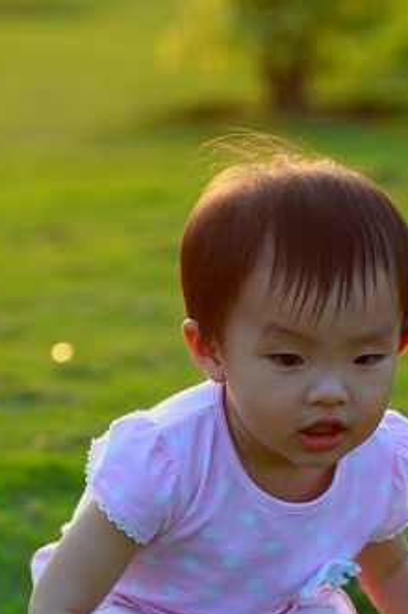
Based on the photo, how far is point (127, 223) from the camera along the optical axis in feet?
26.8

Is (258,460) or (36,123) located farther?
(36,123)

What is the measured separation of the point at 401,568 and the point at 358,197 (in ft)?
2.23

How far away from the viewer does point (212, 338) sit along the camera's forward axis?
7.33 ft

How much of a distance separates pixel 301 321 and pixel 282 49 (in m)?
10.7

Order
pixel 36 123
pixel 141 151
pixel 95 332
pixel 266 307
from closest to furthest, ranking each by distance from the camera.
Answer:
pixel 266 307 < pixel 95 332 < pixel 141 151 < pixel 36 123

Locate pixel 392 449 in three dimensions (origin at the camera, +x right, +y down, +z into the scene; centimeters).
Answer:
(30, 22, 246)

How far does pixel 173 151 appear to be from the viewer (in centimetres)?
1120

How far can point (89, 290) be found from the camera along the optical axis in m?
6.61

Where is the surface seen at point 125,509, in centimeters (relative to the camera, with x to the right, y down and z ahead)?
(-11, 29, 222)

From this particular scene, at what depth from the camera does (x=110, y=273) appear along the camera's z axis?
6.95 meters

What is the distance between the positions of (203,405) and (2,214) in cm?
648

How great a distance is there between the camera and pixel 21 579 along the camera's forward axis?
3.72m

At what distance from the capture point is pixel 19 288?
6.70 metres

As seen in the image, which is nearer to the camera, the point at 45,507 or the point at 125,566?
the point at 125,566

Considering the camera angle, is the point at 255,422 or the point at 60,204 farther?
the point at 60,204

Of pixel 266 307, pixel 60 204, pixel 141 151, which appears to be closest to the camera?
pixel 266 307

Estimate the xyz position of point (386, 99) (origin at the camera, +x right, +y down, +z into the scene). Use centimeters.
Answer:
(172, -196, 1471)

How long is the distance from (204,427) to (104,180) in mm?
7553

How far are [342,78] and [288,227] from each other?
1207 centimetres

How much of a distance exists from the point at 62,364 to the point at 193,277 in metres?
3.22

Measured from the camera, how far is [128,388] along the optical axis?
5.01 metres

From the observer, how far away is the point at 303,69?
513 inches
